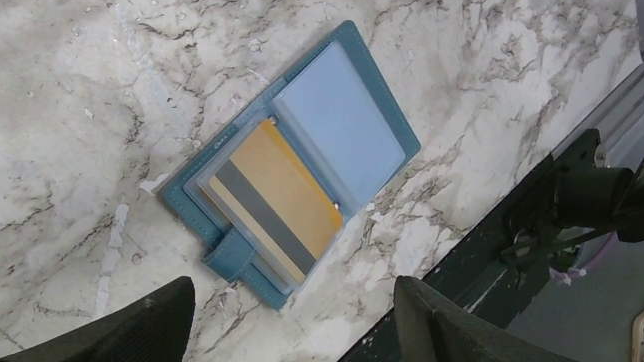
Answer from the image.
> For this image, determine the depth of the gold credit card at column 271, row 195. Measure in centimetres. Roughly is fine. Digits only.
25
> Determine if the gold credit card at column 271, row 195 is positioned left of the end effector. Write 1 for yes and 0 for no.
1
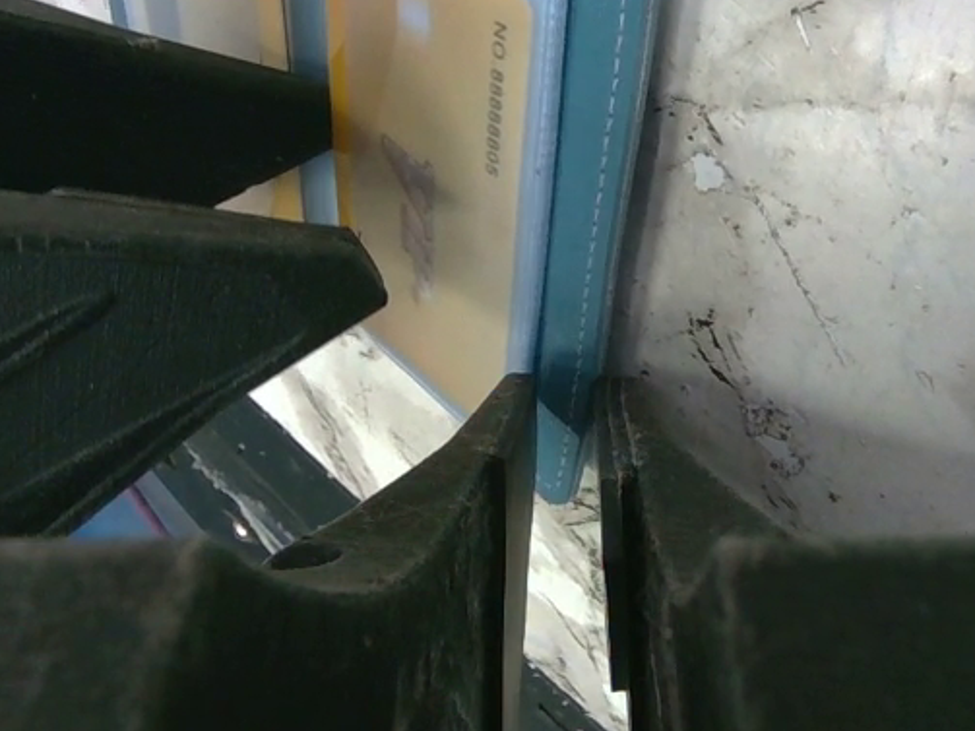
> For this image, determine the depth of the gold credit card at column 427, row 20. Measure in centimetres. Roughly is fine. Digits only.
14
> Determine if the gold credit card at column 427, row 20 is positioned left of the end effector. Write 1 for yes and 0 for no.
1
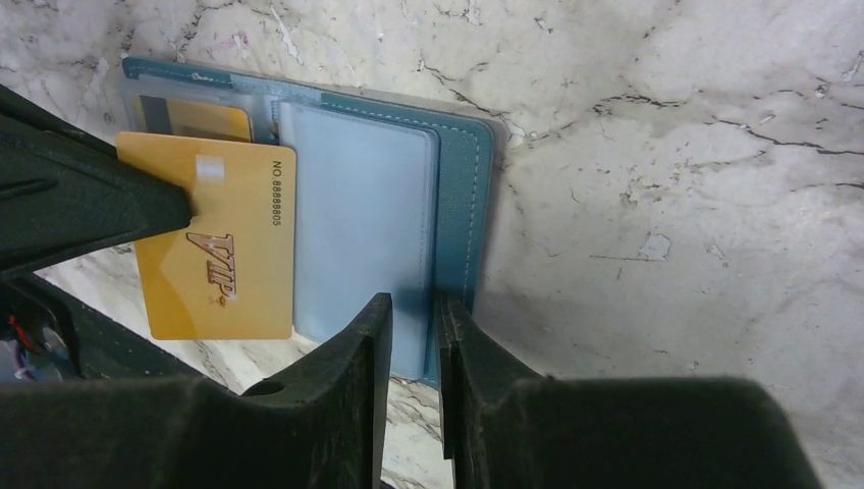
> For this image, determine the depth of the gold credit card at column 217, row 265. Measure in centimetres. Roughly is fine. Digits only.
16
> Determine if the gold credit card at column 217, row 265 is positioned left of the end effector. Write 1 for yes and 0 for no.
1
